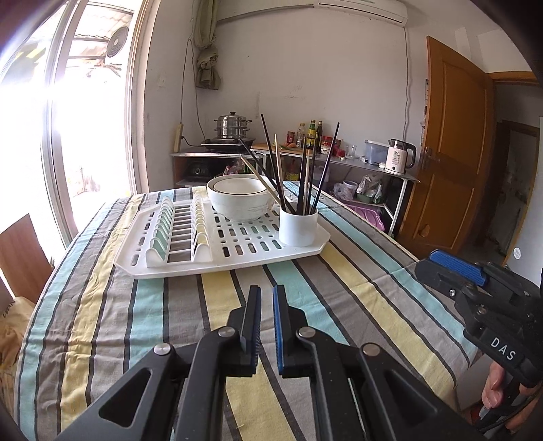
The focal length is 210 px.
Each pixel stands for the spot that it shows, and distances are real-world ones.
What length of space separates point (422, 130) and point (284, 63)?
1.366 m

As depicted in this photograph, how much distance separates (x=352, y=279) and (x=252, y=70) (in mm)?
1918

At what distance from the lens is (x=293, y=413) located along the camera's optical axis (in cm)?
14.3

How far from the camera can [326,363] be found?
0.061 meters

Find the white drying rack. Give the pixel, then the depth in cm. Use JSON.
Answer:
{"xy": [176, 268], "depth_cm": 29.7}

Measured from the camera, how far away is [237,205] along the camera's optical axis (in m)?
0.395

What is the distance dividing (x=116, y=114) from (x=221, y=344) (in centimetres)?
172.6

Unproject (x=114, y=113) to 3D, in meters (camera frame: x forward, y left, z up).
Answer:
(1.079, 1.214, 0.977)

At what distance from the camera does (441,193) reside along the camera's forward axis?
121.5 cm

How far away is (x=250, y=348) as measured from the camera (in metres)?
0.073

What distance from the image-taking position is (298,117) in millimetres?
1558

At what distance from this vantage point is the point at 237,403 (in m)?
0.150

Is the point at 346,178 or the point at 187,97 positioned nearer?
the point at 187,97

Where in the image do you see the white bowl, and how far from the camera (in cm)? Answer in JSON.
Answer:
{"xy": [242, 200], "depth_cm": 38.7}

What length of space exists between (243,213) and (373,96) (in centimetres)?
172.1

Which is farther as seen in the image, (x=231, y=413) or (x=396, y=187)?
(x=396, y=187)

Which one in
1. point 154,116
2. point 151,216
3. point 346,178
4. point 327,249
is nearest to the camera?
point 327,249

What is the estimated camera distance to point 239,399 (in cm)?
15.3

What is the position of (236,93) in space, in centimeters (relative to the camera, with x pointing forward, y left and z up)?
(154.4, 29.3, 129.8)
